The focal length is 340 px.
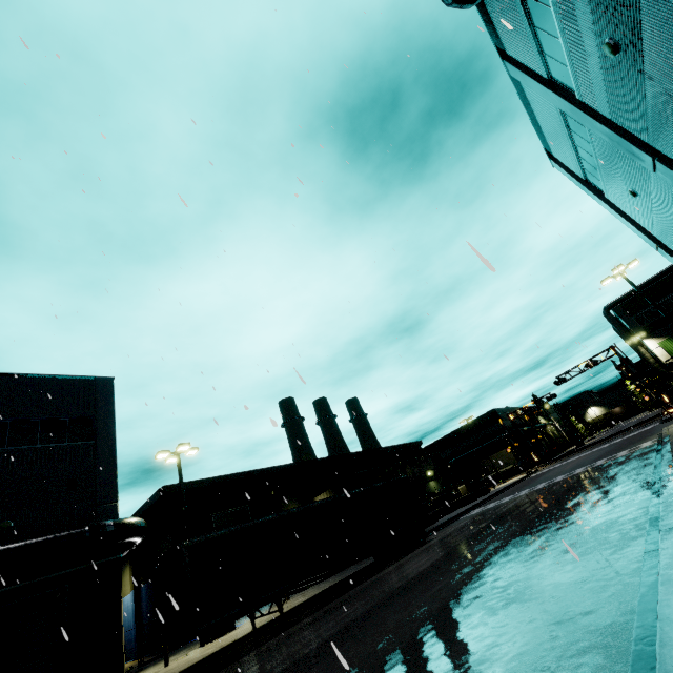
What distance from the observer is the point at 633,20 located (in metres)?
6.95

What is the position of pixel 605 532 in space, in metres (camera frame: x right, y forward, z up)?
(6.04, 7.57, -4.41)

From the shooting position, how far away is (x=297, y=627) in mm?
12508

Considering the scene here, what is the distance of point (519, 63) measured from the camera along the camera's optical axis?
13078 millimetres

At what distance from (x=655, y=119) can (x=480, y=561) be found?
13.2 meters

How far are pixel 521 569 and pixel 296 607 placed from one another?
12574 mm

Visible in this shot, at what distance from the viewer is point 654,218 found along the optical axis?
46.3 ft

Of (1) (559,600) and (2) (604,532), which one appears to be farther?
(2) (604,532)

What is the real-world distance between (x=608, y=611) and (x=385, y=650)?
411 centimetres

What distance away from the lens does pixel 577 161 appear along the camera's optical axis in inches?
650

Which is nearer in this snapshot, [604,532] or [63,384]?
[604,532]

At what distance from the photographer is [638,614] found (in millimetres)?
3863

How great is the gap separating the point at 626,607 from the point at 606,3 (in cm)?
1116

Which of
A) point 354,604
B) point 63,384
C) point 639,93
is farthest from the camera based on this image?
point 63,384

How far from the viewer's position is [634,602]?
170 inches

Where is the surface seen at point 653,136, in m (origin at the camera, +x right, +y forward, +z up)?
(9.00, 9.55, 5.69)

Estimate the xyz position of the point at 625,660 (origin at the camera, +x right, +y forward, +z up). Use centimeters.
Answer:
(288, 336, -323)

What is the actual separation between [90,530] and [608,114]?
1002 inches

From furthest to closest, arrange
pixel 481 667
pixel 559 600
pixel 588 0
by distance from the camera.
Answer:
1. pixel 588 0
2. pixel 559 600
3. pixel 481 667

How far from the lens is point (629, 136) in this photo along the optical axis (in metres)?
10.4

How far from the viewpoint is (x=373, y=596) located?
465 inches

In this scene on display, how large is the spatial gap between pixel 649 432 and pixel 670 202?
25.5 m

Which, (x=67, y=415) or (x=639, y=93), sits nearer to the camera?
(x=639, y=93)
